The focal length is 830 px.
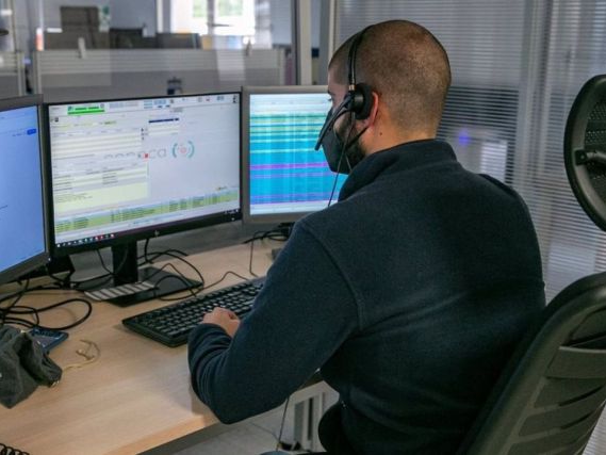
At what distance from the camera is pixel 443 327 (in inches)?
49.8

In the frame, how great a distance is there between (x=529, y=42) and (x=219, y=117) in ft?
2.86

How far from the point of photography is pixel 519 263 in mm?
1331

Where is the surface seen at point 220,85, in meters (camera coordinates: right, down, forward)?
(-0.26, -0.45, 2.63)

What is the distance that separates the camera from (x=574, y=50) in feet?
7.19

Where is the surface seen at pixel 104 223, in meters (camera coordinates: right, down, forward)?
(-0.48, -0.01, 2.00)

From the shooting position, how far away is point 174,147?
2.09m

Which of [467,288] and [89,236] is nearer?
[467,288]

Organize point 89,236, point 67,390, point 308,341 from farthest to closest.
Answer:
point 89,236 → point 67,390 → point 308,341

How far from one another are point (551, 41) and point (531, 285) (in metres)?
1.10

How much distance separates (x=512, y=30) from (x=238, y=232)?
1.02m

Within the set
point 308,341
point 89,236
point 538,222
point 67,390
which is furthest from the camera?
point 538,222

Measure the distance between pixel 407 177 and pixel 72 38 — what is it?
5.08 feet

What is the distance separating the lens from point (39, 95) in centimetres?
176

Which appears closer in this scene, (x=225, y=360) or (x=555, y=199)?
(x=225, y=360)

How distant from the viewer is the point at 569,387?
1.13 meters

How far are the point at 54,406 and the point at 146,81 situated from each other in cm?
123

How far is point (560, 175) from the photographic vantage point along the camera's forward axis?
2.26m

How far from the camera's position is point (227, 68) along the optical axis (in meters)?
2.63

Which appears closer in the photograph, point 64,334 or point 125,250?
point 64,334

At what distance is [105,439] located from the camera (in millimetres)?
1343

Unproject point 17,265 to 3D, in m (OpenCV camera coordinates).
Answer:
(-0.61, 0.08, 1.76)

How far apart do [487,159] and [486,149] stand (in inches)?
1.1
